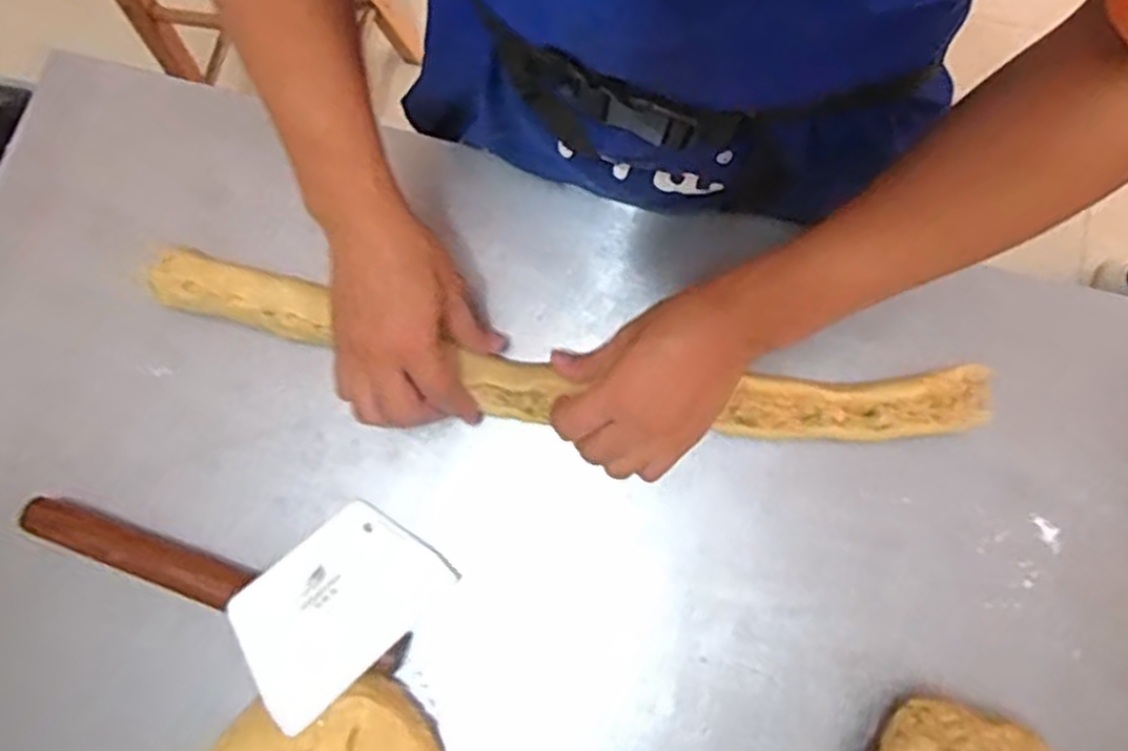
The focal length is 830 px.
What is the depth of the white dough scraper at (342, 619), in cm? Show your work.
Endpoints: (267, 714), (441, 555)
Actual size ≈ 15.7 cm
Size in the image = √((441 - 267)² + (714 - 555)²) = 236 px
Depth = focal length · actual size / size in the image = 830 · 15.7 / 236 = 55.2 cm
